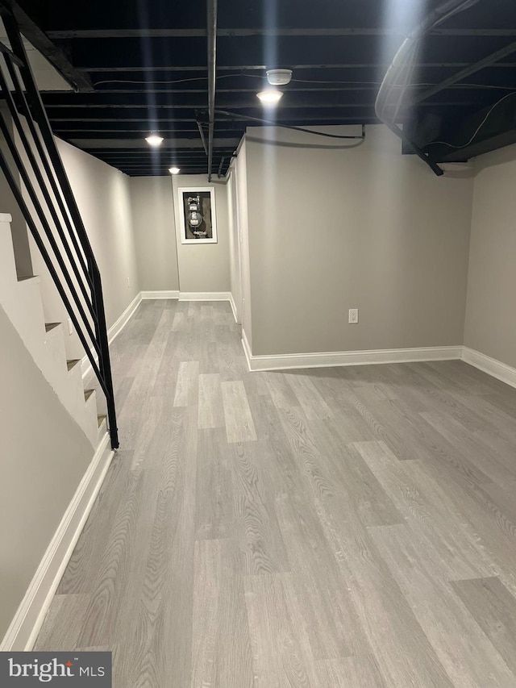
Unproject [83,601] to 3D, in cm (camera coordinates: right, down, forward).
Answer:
(-63, 92, 174)

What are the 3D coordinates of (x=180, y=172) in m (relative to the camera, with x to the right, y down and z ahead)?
(-1.25, -2.76, 7.77)

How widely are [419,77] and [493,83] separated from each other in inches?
20.0

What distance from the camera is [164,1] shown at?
2.00m

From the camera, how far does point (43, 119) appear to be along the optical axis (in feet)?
6.73

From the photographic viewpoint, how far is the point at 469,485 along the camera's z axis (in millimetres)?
2426

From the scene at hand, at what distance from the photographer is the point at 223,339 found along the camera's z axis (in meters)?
5.59

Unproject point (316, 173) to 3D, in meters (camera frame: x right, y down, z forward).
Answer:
(0.49, -1.43, 4.05)

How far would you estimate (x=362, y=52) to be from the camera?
8.11 feet

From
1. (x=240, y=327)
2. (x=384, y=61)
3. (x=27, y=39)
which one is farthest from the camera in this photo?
(x=240, y=327)

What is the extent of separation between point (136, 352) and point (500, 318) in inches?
137

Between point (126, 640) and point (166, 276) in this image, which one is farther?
point (166, 276)

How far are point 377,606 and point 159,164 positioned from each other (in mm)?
6237

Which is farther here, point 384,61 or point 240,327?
point 240,327

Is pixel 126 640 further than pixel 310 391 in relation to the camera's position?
No

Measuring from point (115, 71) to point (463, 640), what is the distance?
2.90m

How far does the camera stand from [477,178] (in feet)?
13.6

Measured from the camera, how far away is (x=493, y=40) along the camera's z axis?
242 cm

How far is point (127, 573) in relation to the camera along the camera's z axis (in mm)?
1875

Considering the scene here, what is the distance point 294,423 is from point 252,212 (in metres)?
1.87

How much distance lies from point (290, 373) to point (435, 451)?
1.71 meters

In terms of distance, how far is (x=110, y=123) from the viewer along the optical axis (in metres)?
3.92

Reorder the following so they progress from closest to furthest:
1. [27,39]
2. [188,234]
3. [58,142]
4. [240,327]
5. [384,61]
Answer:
[27,39] → [384,61] → [58,142] → [240,327] → [188,234]
